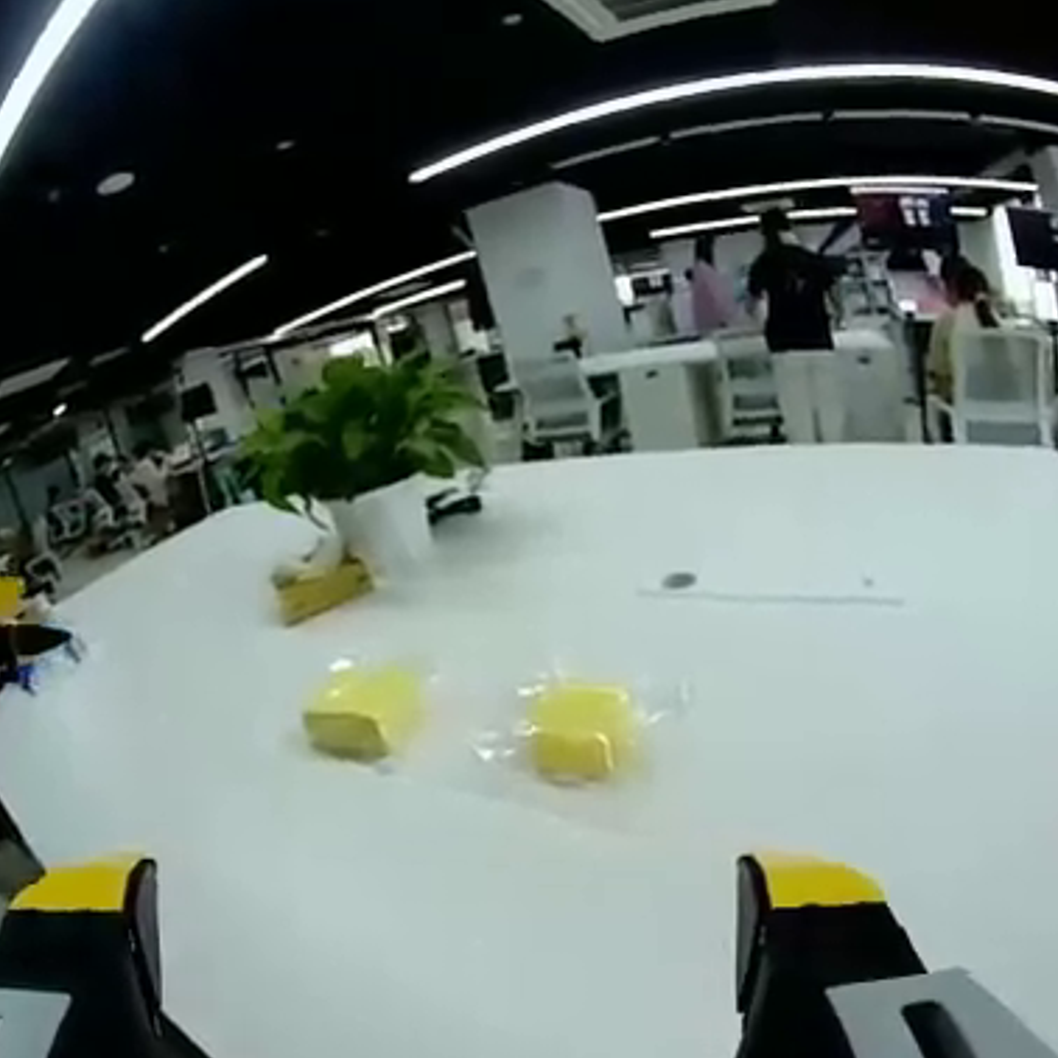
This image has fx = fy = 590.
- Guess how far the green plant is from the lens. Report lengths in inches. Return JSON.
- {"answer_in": 31.4}
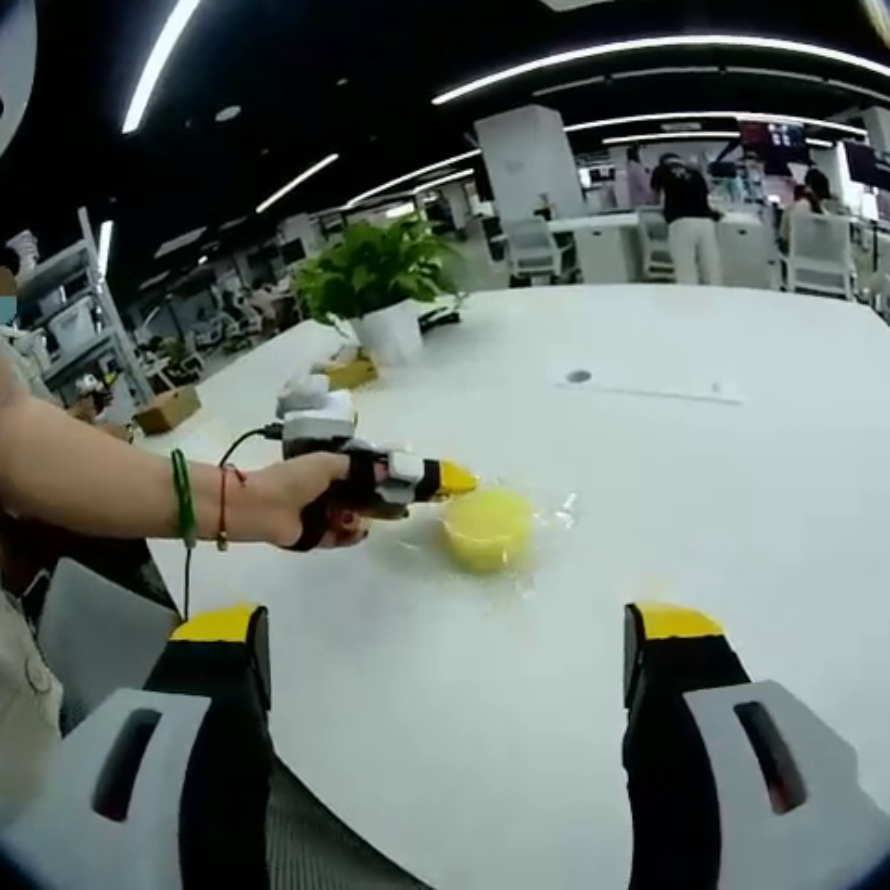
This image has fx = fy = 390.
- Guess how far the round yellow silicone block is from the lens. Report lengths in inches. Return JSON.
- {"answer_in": 12.9}
